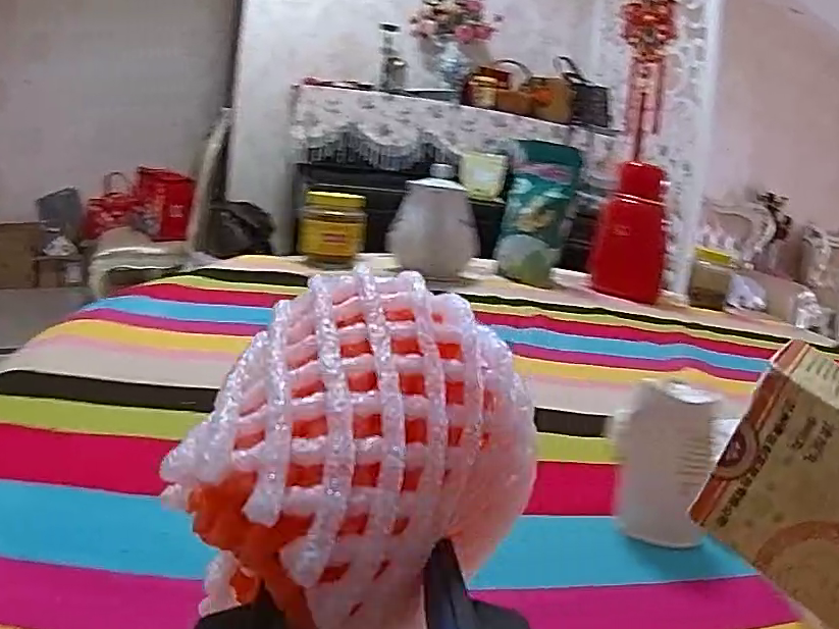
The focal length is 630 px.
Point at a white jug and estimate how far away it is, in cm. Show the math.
Location: (435, 236)
Edges: (397, 213), (479, 245)
Apparent size = √((479 − 397)² + (245 − 213)²) = 88 px
Real size ≈ 12.7 cm
Depth = focal length × real size / apparent size = 630 × 12.7 / 88 = 90.9 cm
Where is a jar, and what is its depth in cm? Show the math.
Location: (333, 217)
Edges: (298, 227), (364, 231)
Apparent size = √((364 − 298)² + (231 − 227)²) = 66 px
Real size ≈ 9.6 cm
Depth = focal length × real size / apparent size = 630 × 9.6 / 66 = 91.6 cm
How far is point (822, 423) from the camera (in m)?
0.124
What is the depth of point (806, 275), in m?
3.358
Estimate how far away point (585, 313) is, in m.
0.819
